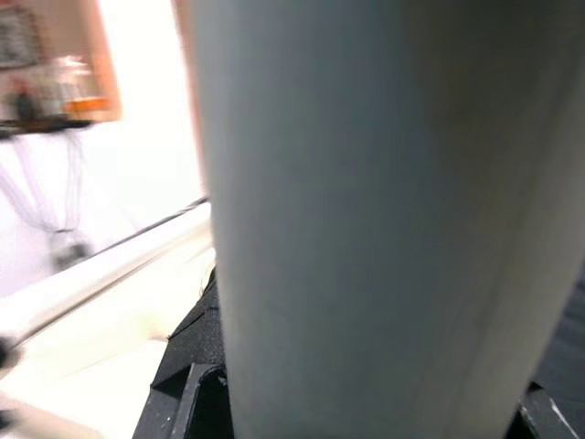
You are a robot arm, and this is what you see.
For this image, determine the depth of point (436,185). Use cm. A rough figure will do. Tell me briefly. The depth of point (436,185) is 4 cm.
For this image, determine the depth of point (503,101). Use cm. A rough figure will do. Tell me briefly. The depth of point (503,101) is 4 cm.
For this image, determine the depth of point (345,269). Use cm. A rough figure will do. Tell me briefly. The depth of point (345,269) is 5 cm.
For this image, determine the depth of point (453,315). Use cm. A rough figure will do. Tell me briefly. The depth of point (453,315) is 5 cm.
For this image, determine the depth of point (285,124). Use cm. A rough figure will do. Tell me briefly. The depth of point (285,124) is 5 cm.
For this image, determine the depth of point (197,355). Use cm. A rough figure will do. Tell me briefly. The depth of point (197,355) is 7 cm.
